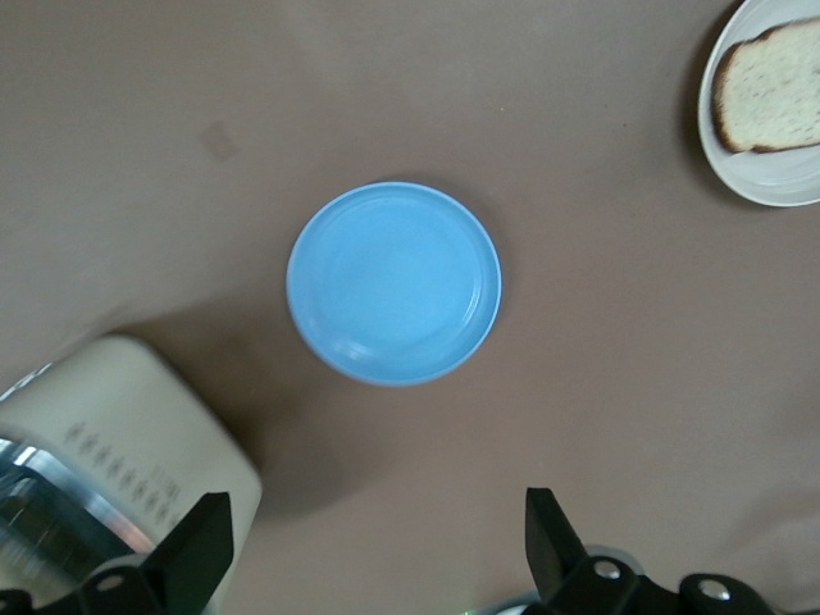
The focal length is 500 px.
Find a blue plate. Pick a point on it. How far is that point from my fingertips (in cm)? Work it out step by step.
Where the fingertips would meet: at (382, 500), depth ~ 16.4 cm
Blue plate: at (393, 272), depth ~ 47.5 cm
Forward = object depth - fingertip depth = 47.5 - 16.4 = 31.1 cm
Right of the fingertips ~ -0.9 cm
Down from the fingertips ~ -10.1 cm
Straight-line distance = sqrt(forward**2 + right**2 + down**2) = sqrt(31.1**2 + (-0.9)**2 + (-10.1)**2) = 32.7 cm
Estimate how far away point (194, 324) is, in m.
0.496
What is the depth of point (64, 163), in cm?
43.8
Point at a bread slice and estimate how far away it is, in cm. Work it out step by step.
Location: (766, 76)
Edge pixels: (766, 32), (766, 151)
Apparent span = 151 - 32 = 119 px
True span ~ 9.6 cm
Depth = focal length * true span / apparent span = 500 * 9.6 / 119 = 40.3 cm
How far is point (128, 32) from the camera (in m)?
0.404
